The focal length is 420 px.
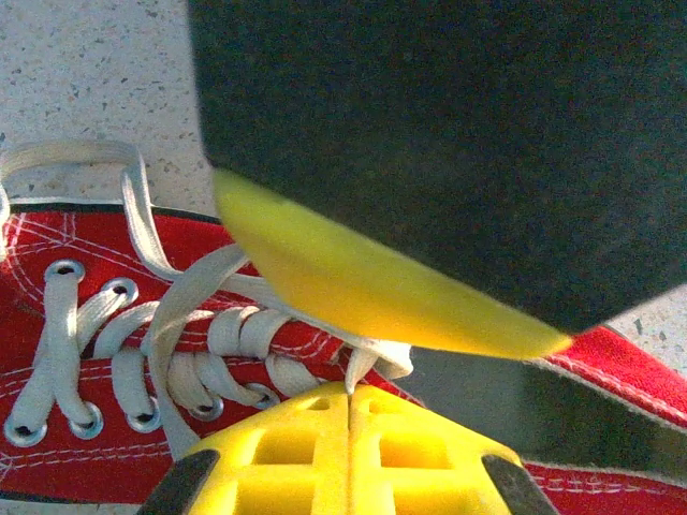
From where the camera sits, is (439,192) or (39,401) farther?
(39,401)

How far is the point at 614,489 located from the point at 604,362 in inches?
1.07

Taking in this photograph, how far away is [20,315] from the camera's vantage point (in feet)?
0.377

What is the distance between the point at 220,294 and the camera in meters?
0.103

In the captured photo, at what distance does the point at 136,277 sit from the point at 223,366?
0.148ft

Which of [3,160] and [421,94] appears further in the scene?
[3,160]

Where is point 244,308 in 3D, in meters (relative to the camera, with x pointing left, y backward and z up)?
(0.024, -0.100, -0.012)

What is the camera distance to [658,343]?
0.154 metres

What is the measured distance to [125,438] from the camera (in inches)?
4.10

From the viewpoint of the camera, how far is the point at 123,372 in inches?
4.02

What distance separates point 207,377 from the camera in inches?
3.79

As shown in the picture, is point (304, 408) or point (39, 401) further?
point (39, 401)

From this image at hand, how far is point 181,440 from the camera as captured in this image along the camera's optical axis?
97 millimetres

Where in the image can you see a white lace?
(160, 323)

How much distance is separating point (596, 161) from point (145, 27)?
0.683 ft

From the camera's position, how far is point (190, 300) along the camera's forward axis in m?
0.095

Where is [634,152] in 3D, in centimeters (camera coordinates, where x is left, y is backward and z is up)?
(-2.0, -2.9, 0.7)
